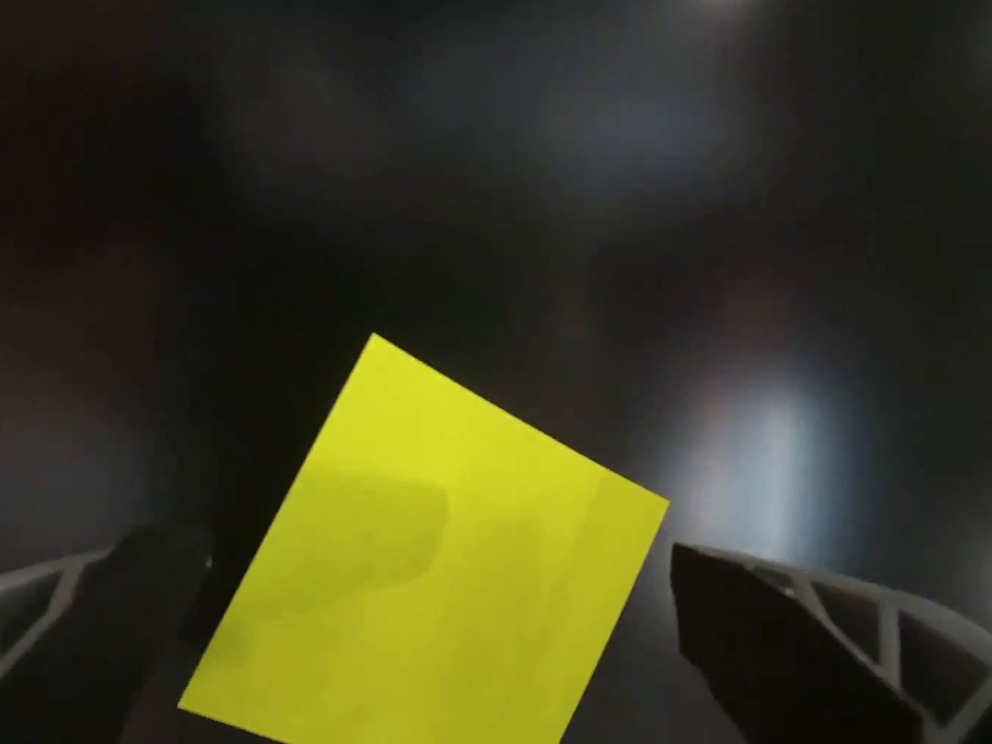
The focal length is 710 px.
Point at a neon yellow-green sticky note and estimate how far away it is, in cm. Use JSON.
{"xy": [426, 580], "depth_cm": 14.5}
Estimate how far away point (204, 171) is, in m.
0.154
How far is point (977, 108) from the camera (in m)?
0.176
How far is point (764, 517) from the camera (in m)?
0.154
